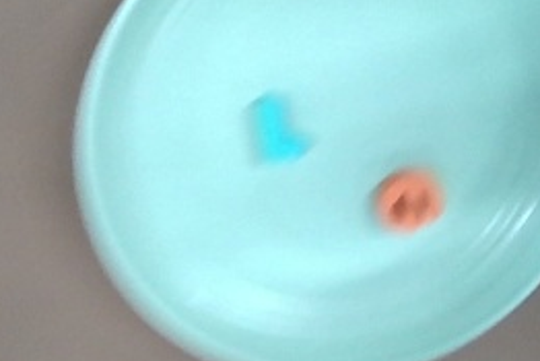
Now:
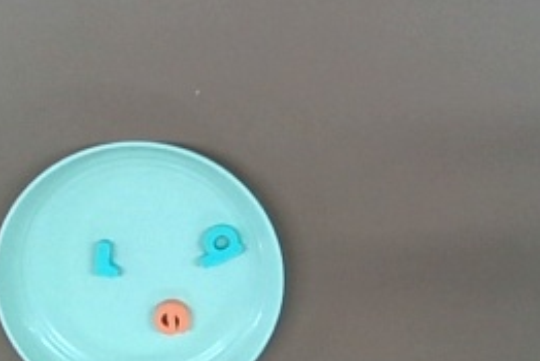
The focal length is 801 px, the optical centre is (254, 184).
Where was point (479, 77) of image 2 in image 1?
out of view
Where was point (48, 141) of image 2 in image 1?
out of view
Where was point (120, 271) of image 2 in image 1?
[305, 143]
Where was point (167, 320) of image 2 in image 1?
[407, 206]
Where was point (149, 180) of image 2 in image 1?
out of view
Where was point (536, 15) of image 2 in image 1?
out of view
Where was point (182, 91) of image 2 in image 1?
out of view
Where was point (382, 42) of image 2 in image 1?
out of view
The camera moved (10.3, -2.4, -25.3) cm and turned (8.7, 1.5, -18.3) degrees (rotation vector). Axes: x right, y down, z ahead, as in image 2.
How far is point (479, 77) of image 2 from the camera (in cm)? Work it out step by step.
In image 1: out of view, so can't triangulate
Depth by eye: about 54.2 cm
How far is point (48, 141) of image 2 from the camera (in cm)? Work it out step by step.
In image 1: out of view, so can't triangulate
Depth by eye: about 54.5 cm
